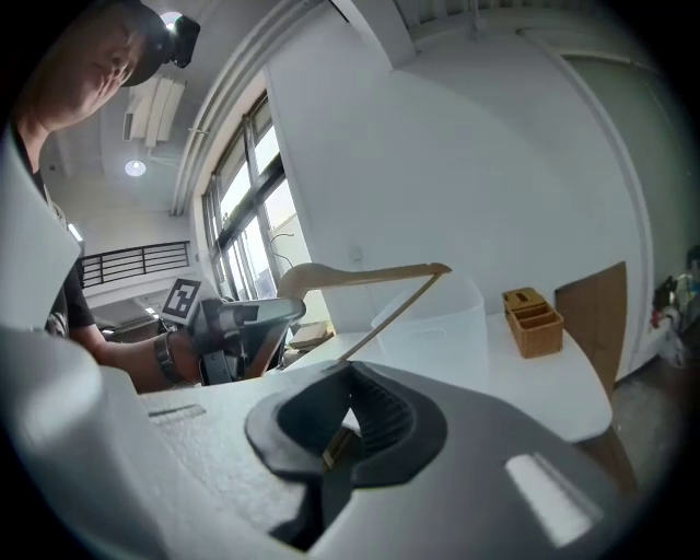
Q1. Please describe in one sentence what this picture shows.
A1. A fisheye view from a gripper shows a person in a cap holding a second gripper near a wooden clothes hanger, with a white table bearing a translucent bin and a woven basket in a white-walled room.

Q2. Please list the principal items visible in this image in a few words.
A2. Hanger, divided basket, translucent bin, table, windows, person, grippers

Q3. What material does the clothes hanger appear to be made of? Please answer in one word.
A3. Wood

Q4. Who is nearer to the camera, the spot at (428, 326) or the spot at (318, 301)?
A4. spot at (428, 326)

Q5. Which of the spot at (430, 258) and the container at pixel (439, 328) is at the greater distance from the camera?
A5. spot at (430, 258)

